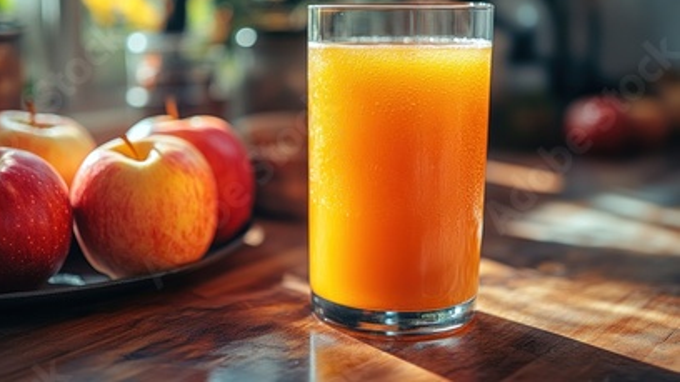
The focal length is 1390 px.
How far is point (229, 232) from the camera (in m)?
0.738
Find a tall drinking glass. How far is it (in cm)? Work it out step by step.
Pixel: (399, 164)
Endpoints: (392, 334), (402, 4)
Size in pixels = sqrt((402 - 392)^2 + (334 - 4)^2) = 330 px
True size ≈ 14.2 cm
Distance = focal length * true size / size in pixels = 1390 * 14.2 / 330 = 59.8 cm
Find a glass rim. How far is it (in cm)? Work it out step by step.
Pixel: (405, 5)
Endpoints: (307, 7), (494, 5)
Size in pixels = sqrt((494 - 307)^2 + (7 - 5)^2) = 187 px
True size ≈ 7.9 cm
Distance = focal length * true size / size in pixels = 1390 * 7.9 / 187 = 58.7 cm
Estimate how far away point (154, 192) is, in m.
0.651
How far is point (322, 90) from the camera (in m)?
0.610
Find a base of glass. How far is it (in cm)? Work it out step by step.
Pixel: (394, 319)
Endpoints: (314, 312), (469, 321)
Size in pixels = sqrt((469 - 314)^2 + (321 - 312)^2) = 155 px
True size ≈ 6.7 cm
Distance = focal length * true size / size in pixels = 1390 * 6.7 / 155 = 60.1 cm
